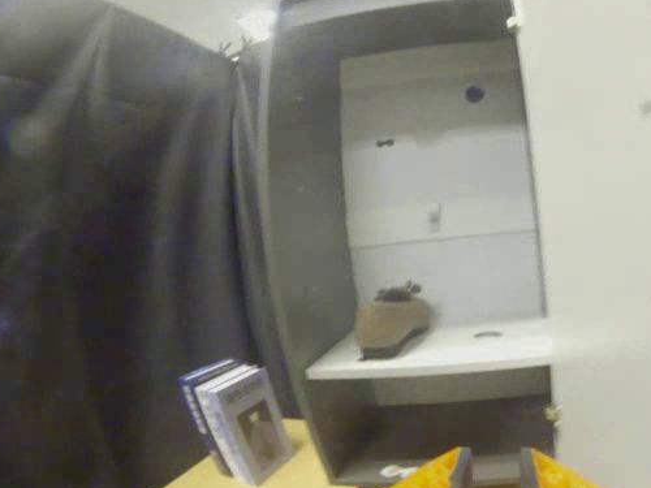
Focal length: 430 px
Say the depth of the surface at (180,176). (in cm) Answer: around 105.5 centimetres
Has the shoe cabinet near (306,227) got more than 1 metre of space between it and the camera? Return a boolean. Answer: false
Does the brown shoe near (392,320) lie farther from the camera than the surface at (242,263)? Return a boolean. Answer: false
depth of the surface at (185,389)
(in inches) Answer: around 29.7 inches
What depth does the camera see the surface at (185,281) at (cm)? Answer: around 105.5 centimetres
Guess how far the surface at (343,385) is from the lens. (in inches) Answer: around 25.6 inches
